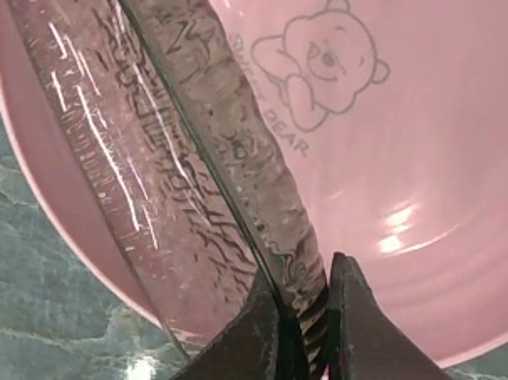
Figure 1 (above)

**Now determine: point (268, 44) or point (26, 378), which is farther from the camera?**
Point (26, 378).

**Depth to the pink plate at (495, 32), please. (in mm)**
183 mm.

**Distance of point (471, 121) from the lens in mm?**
193 mm.

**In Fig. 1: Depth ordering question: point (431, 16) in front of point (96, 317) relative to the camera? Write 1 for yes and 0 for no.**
1

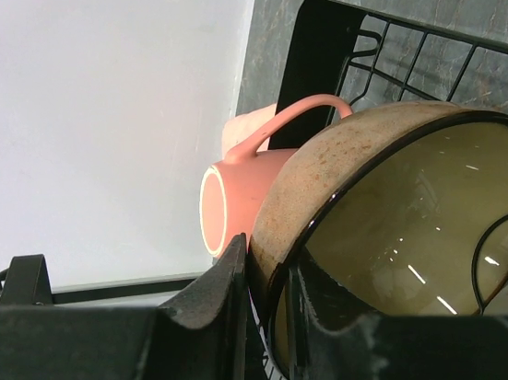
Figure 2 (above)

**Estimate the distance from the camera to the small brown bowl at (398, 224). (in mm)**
182 mm.

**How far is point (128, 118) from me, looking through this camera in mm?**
562 mm.

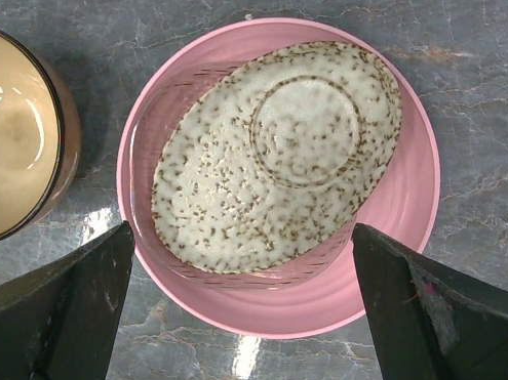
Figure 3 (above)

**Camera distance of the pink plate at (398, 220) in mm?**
263 mm.

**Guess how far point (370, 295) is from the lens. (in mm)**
131 mm.

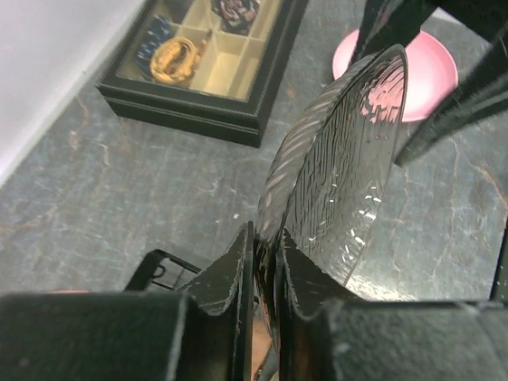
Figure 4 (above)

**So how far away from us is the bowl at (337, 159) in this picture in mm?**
165 mm.

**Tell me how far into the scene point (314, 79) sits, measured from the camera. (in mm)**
594 mm.

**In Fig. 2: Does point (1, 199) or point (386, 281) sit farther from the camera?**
Point (1, 199).

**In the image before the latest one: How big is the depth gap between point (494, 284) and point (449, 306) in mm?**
192 mm.

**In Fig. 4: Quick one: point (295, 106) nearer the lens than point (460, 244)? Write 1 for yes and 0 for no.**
0

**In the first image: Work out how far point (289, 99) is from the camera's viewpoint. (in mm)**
209 mm.

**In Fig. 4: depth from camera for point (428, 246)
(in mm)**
476 mm.

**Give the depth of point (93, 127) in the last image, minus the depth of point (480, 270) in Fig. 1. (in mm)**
383 mm.

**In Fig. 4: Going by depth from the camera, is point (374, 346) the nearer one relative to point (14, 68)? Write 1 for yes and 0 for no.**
1

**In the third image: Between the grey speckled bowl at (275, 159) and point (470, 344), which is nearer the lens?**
Point (470, 344).

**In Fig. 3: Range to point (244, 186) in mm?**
255 mm.

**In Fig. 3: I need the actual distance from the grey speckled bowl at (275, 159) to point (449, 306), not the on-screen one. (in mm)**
174 mm.

